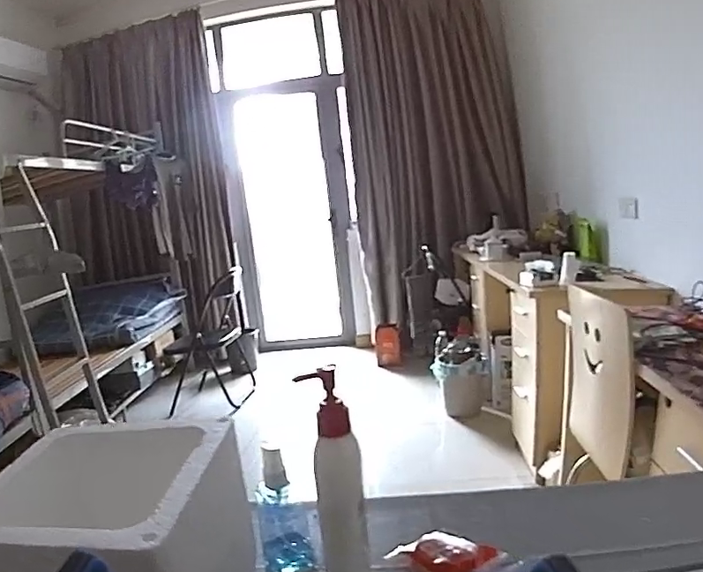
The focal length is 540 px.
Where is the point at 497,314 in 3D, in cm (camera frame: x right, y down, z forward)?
(73.1, 12.5, 264.6)

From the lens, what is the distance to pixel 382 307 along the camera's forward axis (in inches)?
150.38

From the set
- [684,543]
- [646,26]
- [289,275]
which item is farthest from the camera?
[289,275]

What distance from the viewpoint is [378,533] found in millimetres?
488

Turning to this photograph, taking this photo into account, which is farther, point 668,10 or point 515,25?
point 515,25

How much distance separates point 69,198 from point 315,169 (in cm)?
191.5

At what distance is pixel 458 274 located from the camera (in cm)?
348.0

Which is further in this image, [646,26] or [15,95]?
[15,95]

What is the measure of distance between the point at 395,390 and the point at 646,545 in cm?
262.5

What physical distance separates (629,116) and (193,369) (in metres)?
3.04

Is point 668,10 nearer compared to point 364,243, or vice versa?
point 668,10

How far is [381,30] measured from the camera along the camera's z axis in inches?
142.01

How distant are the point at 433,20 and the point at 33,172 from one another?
9.295 feet

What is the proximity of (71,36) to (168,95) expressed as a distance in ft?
3.66

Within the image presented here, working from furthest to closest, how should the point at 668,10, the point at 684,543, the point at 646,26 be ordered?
the point at 646,26 → the point at 668,10 → the point at 684,543

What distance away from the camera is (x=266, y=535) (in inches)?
17.15

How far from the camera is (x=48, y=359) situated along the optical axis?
2.62 meters

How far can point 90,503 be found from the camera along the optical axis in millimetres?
388

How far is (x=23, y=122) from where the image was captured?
3346 millimetres

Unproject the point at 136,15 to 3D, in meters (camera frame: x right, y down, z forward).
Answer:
(-1.589, -2.215, 3.637)

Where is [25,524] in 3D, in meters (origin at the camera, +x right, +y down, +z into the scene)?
(-0.242, 0.164, 0.316)

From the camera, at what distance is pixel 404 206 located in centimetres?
376.0

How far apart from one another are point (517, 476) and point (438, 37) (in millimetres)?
3021
